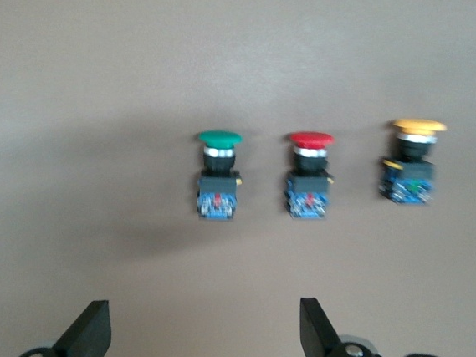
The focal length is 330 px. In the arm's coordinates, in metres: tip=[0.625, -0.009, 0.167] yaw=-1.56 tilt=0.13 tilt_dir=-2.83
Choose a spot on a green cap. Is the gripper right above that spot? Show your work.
Green cap: pixel (217, 139)
Spot straight below the gripper: (207, 218)
Error right in the image ≈ 0.011 m
Error up in the image ≈ 0.071 m
Image right, in the arm's axes = (cos(yaw), sin(yaw)) = (cos(-1.56), sin(-1.56)) = (0.011, -1.000)
Image up, in the arm's axes = (-sin(yaw), cos(yaw)) = (1.000, 0.011)
Move = error right * image right + error up * image up = 0.011 * (0.011, -1.000) + 0.071 * (1.000, 0.011) = (0.071, -0.010) m
Target = tip + move = (0.625, -0.009) + (0.071, -0.010) = (0.696, -0.019) m
Distance to move = sqrt(0.071^2 + (-0.010)^2) = 0.072 m
Lined up (within 0.02 m)? 0.072 >= 0.02, so no
